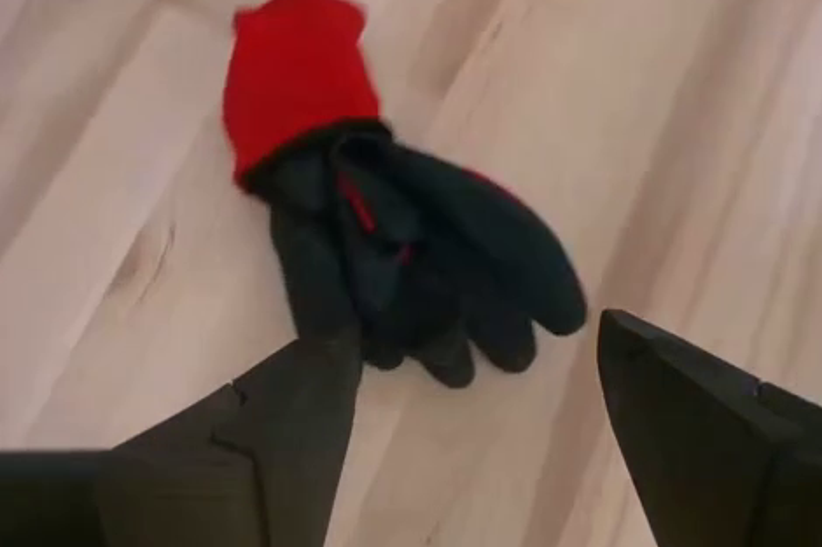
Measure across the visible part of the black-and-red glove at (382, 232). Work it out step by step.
Real size ≈ 17.5 cm
Edges: (230, 54), (498, 368)
Size in pixels = √((498 - 230)² + (368 - 54)²) = 413 px
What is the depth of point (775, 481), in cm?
6.1
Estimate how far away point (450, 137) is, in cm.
27.3
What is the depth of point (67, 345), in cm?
23.3
